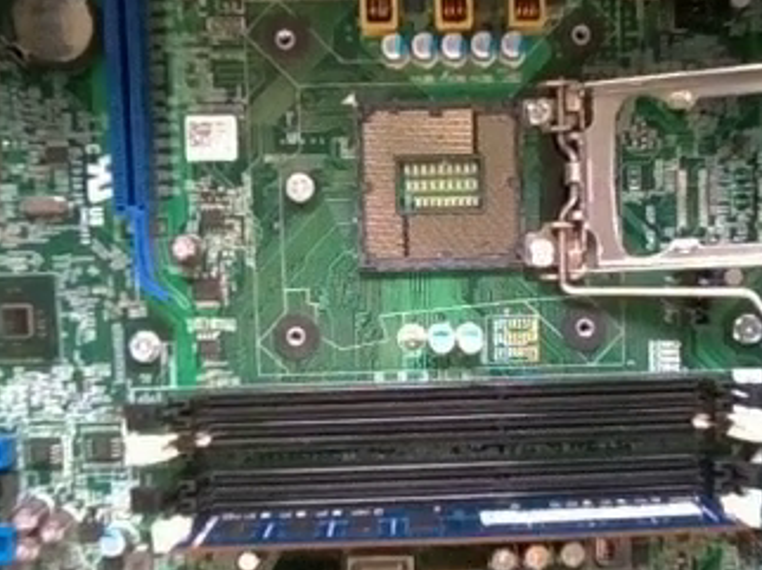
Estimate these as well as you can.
Which half of the picture (left or right) would you mask so that the part of the motherboard at pixel (x=221, y=346) stays visible?
right
Rotating the image by a half turn, which half holds the motherboard at pixel (x=221, y=346), left or right?
right
